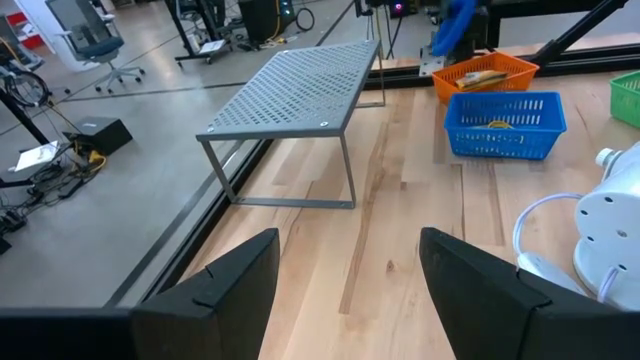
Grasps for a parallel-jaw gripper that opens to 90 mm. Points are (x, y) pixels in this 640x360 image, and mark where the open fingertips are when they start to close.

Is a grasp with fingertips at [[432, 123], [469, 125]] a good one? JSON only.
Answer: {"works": true}

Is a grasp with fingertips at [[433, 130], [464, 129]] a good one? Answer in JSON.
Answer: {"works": true}

